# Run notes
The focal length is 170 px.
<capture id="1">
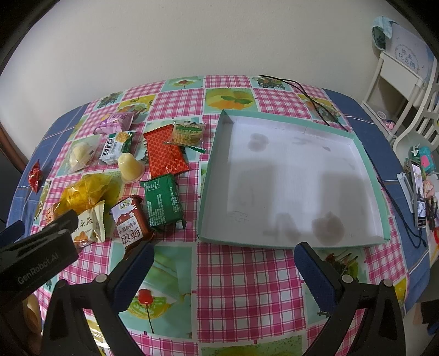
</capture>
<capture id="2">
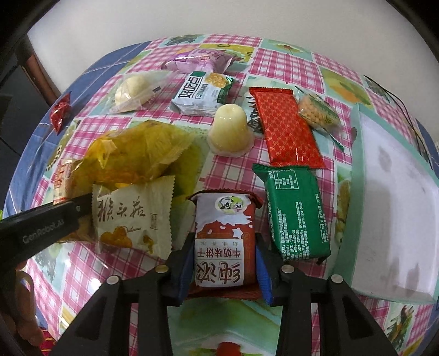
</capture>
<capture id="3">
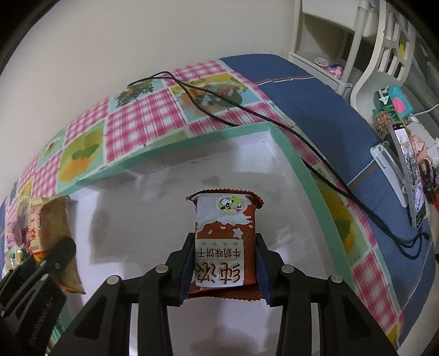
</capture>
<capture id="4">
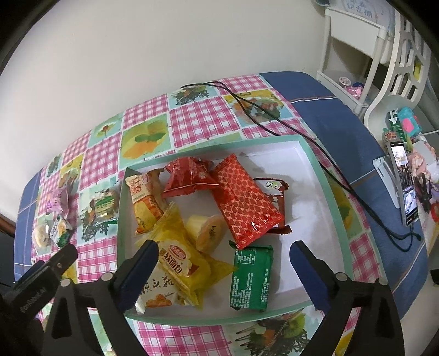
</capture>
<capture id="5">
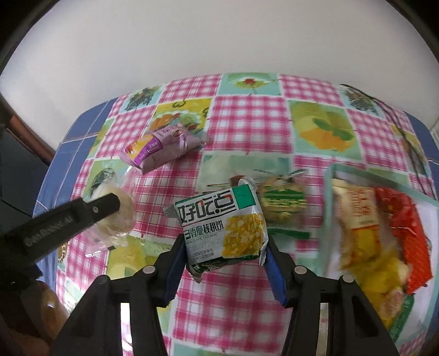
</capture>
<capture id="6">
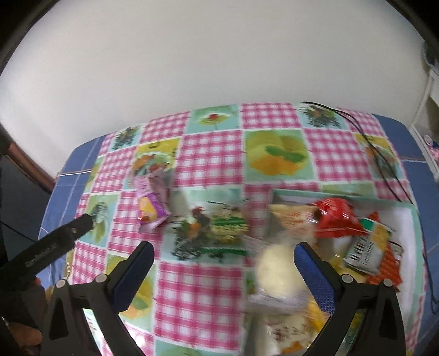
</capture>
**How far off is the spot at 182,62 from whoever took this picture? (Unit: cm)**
Approx. 28.5 centimetres

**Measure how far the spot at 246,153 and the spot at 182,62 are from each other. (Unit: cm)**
Approx. 25.7 centimetres

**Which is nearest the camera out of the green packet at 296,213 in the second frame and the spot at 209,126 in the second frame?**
The green packet at 296,213 in the second frame

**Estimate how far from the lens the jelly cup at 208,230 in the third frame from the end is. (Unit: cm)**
Approx. 18.2 centimetres

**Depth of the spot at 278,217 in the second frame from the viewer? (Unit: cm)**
Approx. 10.7 centimetres

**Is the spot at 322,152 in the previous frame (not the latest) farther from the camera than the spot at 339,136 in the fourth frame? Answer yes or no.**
No

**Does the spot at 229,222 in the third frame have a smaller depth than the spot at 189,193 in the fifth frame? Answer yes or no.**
Yes

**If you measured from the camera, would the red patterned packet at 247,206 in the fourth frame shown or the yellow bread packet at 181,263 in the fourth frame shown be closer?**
The yellow bread packet

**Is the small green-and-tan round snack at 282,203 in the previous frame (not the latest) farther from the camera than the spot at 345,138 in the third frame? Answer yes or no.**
No

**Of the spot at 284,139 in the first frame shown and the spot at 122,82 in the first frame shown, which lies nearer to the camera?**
The spot at 284,139 in the first frame shown

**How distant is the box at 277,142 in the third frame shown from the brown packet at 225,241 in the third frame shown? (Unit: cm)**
Approx. 11.9 centimetres

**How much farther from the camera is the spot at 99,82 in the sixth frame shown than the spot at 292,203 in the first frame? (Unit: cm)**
8.6 centimetres

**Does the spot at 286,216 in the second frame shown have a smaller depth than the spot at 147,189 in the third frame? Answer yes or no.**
Yes

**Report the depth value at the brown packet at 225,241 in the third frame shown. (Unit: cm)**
Approx. 10.2 centimetres

